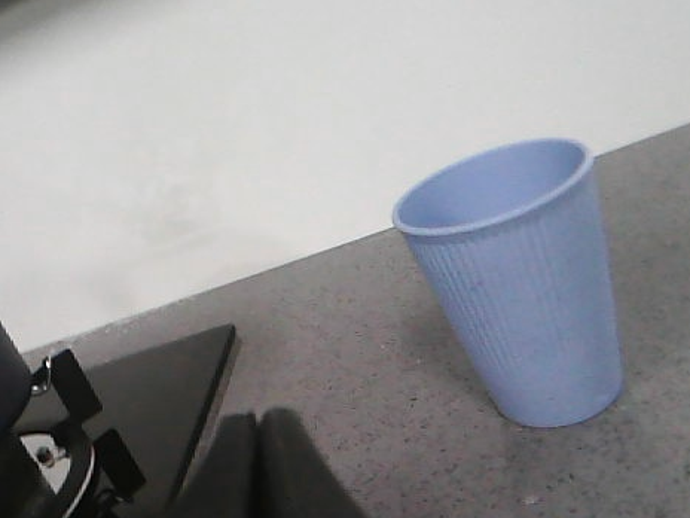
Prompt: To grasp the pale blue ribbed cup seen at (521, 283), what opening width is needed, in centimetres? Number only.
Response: 6.8

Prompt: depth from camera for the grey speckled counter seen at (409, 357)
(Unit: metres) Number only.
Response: 0.419

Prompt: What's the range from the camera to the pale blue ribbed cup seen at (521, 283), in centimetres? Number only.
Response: 28.1

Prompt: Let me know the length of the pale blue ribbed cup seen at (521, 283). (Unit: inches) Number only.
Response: 4.9

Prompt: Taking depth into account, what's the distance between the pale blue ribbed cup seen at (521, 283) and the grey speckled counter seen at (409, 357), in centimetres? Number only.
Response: 14.6

